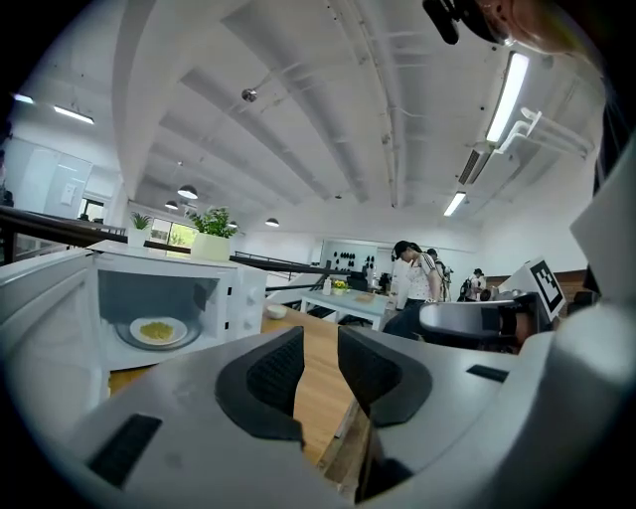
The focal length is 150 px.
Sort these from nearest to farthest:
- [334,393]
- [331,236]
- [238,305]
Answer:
[334,393] → [238,305] → [331,236]

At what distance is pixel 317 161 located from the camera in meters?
3.383

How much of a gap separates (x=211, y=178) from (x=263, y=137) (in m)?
2.237

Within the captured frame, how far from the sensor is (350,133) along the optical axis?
237.4 centimetres

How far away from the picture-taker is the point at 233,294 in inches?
14.91

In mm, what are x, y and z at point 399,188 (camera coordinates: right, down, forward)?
(2106, -1748, 3549)

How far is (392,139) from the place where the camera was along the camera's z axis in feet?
6.769

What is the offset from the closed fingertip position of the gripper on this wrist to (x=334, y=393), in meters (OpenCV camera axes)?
(0.024, 0.279, 0.170)

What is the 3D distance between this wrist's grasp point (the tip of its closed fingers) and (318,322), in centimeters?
69.7

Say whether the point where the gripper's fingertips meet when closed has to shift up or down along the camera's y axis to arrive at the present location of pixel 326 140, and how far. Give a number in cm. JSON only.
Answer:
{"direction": "up", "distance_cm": 228.5}

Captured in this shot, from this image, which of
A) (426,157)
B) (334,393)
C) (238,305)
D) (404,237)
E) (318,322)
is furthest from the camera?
(404,237)

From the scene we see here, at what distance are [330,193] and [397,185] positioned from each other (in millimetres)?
2245

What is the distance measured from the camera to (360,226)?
196.41 inches

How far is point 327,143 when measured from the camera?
2608mm

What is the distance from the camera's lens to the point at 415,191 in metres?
3.603

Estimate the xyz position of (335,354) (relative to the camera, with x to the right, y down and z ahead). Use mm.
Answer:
(50, 350, 462)

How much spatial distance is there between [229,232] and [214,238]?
6.9 centimetres

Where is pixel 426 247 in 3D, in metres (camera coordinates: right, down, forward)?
(3.267, -0.208, 4.075)

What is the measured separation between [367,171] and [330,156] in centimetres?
100.9

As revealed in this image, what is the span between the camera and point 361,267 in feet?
17.380

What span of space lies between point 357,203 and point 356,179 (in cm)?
126.8

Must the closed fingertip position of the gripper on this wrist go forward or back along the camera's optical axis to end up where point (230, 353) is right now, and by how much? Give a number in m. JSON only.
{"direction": "back", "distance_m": 0.047}

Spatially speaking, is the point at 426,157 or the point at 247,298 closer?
the point at 247,298

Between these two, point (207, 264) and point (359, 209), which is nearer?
point (207, 264)

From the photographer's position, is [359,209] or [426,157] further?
[359,209]

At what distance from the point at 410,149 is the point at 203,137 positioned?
441.7 centimetres

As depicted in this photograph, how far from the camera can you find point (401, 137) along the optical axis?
6.682 ft
